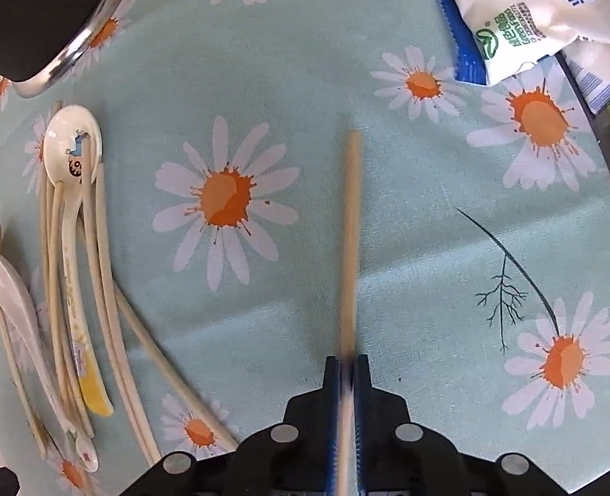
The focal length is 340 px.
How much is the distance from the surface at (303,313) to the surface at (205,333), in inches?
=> Just about 1.7 inches.
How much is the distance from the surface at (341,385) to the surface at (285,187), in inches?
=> Just about 3.1 inches.
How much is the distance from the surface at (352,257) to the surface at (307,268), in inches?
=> Just about 0.7 inches.
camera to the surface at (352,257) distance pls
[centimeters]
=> 12.5 centimeters from the camera.
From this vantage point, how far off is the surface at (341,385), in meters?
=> The depth is 0.121 meters.
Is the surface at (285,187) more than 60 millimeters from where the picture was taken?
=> yes
